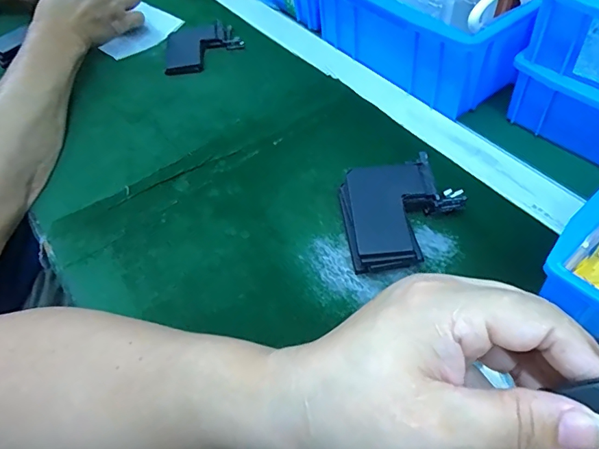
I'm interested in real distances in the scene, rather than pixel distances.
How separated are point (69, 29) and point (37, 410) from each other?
398mm

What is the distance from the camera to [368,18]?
0.42m

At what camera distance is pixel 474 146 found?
381 millimetres

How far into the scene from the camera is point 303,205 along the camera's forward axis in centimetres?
35.4

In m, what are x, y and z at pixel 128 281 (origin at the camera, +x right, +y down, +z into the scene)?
(-0.121, 0.040, 0.324)

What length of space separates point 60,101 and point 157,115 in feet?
0.29

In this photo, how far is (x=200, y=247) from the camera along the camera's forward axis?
13.29 inches

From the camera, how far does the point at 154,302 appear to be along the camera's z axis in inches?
12.38

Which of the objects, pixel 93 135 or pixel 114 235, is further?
pixel 93 135

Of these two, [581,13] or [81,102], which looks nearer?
[581,13]

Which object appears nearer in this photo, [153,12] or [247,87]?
[247,87]

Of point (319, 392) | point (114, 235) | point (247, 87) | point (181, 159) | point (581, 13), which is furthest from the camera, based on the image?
point (247, 87)

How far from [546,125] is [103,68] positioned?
0.45 m

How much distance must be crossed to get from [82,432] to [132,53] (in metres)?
0.44

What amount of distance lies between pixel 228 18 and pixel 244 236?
1.048 ft

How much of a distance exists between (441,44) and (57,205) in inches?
13.34

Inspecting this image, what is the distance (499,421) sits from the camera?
144 millimetres

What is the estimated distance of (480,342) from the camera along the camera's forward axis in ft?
0.50

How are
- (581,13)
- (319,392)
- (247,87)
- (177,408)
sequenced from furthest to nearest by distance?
(247,87), (581,13), (177,408), (319,392)

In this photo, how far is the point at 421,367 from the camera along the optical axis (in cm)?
15.1

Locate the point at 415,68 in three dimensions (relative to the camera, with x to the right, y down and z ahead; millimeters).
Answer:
(104, -141, 400)

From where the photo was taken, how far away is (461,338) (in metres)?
0.15

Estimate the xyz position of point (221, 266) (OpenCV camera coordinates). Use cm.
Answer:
(-5.6, 2.9, 32.5)
